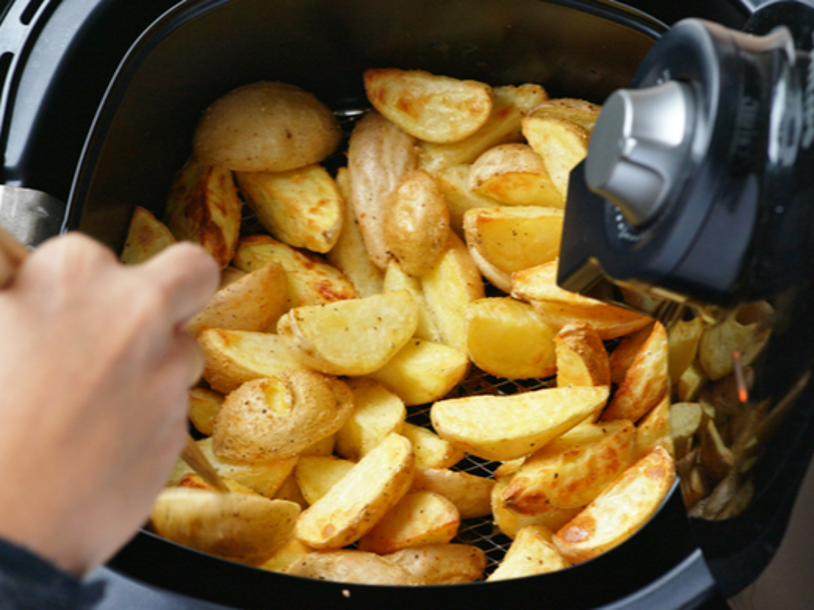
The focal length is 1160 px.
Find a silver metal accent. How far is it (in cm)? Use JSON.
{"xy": [641, 147], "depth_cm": 36.0}
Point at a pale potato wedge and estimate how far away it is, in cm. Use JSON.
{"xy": [514, 419], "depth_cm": 50.1}
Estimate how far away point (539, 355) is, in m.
0.547
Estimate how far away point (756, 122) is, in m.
0.347
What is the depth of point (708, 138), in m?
0.348
